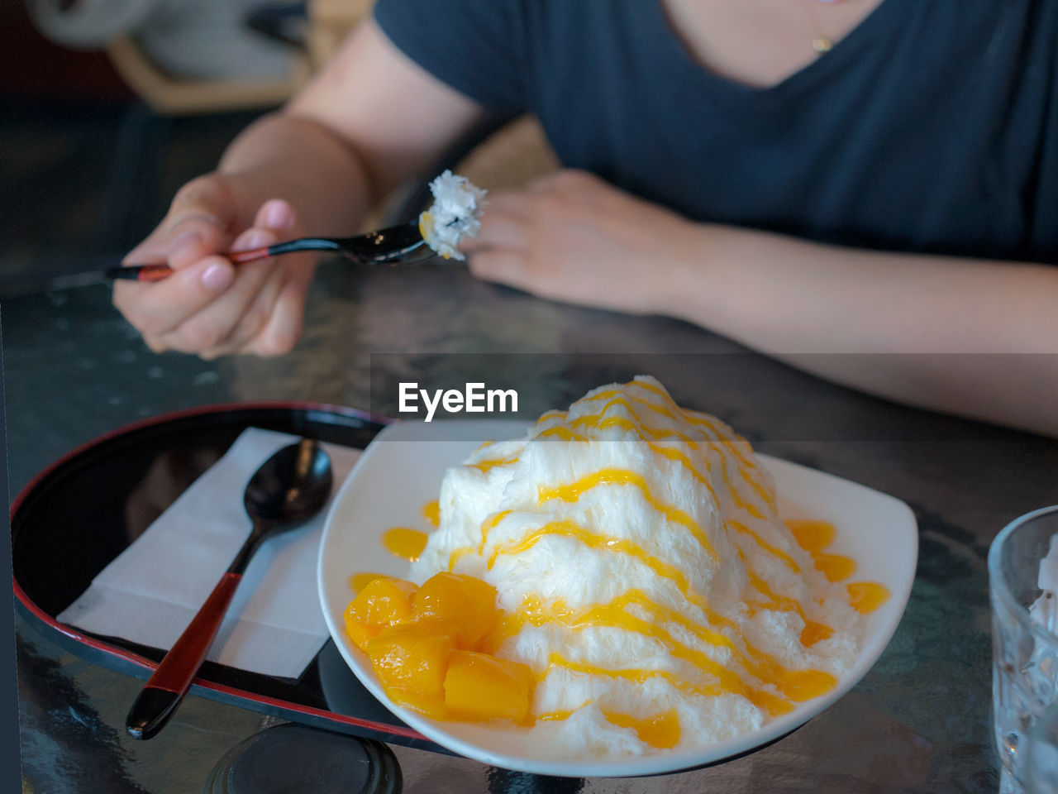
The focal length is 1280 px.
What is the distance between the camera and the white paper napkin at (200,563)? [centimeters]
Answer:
50.8
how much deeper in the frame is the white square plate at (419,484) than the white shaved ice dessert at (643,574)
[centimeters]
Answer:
10.4
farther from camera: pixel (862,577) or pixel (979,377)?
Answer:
pixel (979,377)
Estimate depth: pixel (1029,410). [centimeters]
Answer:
57.9
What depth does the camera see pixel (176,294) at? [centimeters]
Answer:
58.0
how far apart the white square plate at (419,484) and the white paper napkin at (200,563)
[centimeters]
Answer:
9.3
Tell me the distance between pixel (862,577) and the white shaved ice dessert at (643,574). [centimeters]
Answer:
9.8
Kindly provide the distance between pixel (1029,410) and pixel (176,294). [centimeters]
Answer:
39.0
